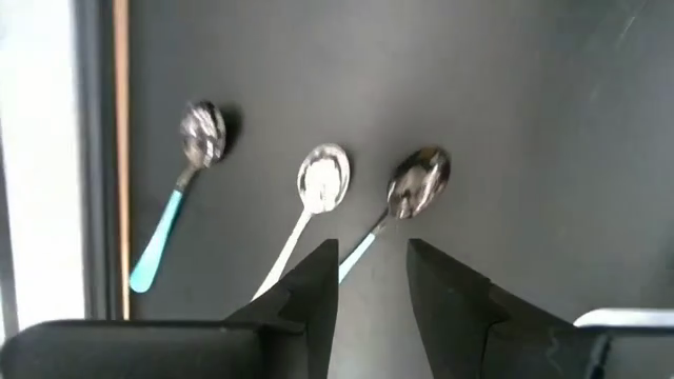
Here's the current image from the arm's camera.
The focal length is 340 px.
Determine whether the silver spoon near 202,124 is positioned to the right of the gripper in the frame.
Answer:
no
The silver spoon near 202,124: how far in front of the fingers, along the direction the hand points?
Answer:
6.0 in more.
